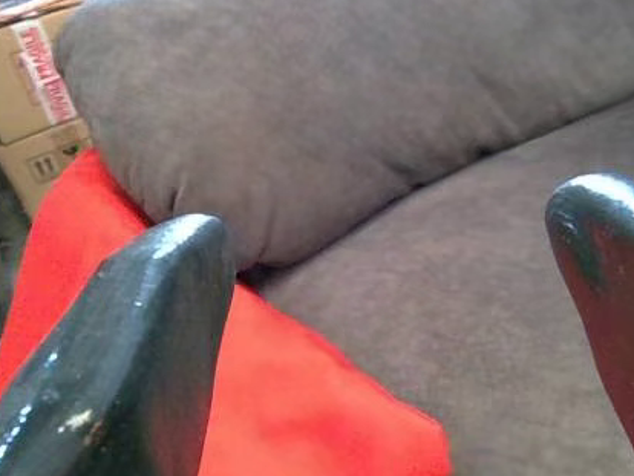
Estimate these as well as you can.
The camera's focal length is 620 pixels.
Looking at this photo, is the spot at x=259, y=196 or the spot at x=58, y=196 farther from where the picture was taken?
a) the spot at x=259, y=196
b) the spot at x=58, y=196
b)
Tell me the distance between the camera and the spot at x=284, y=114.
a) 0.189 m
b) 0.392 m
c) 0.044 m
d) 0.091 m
b)
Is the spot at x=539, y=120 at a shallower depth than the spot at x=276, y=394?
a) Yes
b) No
b)
